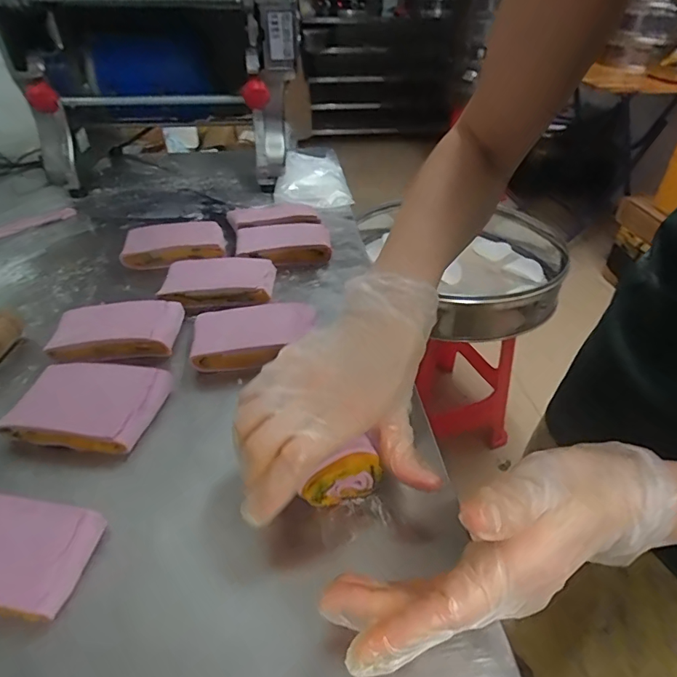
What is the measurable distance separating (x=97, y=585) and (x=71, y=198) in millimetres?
602

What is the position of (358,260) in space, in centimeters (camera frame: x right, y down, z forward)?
(2.3, -9.4, 57.0)

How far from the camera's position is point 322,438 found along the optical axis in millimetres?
266

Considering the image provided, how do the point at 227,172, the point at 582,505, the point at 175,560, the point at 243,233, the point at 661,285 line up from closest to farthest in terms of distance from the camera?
the point at 582,505
the point at 175,560
the point at 661,285
the point at 243,233
the point at 227,172

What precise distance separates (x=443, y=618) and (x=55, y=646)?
0.199 m

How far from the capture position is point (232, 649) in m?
0.262

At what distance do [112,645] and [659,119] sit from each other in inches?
95.71

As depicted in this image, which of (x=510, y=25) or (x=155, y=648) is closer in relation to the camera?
(x=155, y=648)

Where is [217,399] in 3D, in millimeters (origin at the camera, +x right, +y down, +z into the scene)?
(-98, 50, 384)

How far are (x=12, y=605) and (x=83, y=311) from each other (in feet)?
0.841

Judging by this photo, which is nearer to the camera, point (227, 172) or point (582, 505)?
point (582, 505)

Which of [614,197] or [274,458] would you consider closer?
[274,458]

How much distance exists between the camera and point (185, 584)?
0.920 ft

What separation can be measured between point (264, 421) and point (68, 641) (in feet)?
0.492

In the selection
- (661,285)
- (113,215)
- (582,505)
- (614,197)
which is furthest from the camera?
(614,197)

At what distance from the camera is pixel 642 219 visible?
1.832 metres

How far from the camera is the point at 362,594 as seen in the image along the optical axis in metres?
0.227

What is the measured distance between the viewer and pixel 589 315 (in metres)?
2.042

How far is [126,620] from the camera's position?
25.9 cm

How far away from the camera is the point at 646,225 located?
180.6cm

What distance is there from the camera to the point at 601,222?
6.818 feet

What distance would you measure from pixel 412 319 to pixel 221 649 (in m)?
0.222

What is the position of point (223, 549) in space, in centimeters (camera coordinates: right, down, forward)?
(-7.3, 13.4, 29.9)
